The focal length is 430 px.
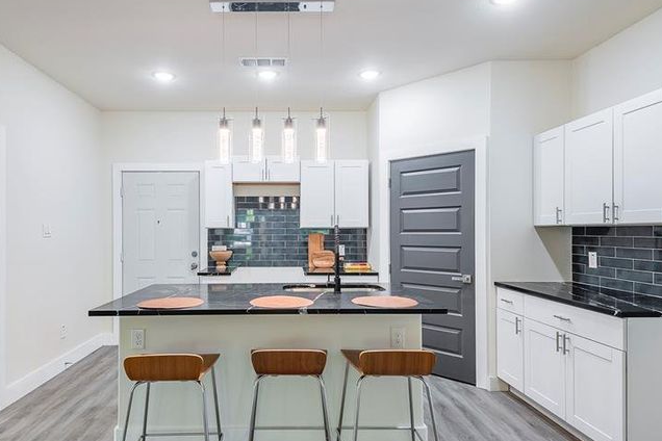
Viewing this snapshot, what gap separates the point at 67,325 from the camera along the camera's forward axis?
4.05 m

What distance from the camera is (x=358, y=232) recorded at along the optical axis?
5.24 meters

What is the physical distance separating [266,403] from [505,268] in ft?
7.46

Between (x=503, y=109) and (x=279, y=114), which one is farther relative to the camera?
(x=279, y=114)

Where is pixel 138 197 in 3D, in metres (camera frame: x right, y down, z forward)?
(-2.29, -0.28, 4.97)

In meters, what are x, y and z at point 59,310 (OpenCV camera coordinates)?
(-2.59, 0.86, 3.93)

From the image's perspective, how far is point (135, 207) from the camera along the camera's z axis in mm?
4959

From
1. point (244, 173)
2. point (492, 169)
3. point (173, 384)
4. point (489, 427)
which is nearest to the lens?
point (173, 384)

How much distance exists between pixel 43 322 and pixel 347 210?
10.3ft

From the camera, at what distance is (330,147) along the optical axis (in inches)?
205

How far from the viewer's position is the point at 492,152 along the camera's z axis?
12.4 feet

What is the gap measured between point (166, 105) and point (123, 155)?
0.82 meters

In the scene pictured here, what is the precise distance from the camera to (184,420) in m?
2.59

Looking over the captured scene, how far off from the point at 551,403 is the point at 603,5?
103 inches

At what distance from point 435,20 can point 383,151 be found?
166 centimetres

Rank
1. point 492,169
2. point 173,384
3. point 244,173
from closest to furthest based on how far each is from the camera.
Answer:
point 173,384, point 492,169, point 244,173

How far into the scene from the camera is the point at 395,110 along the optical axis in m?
4.41

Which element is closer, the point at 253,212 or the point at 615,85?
the point at 615,85

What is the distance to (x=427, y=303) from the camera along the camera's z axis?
264 cm

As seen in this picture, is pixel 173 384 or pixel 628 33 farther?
pixel 628 33

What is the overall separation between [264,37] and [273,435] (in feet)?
8.89

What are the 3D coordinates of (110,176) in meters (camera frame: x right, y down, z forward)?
(-2.62, -0.53, 4.93)

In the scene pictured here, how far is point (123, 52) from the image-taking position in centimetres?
330
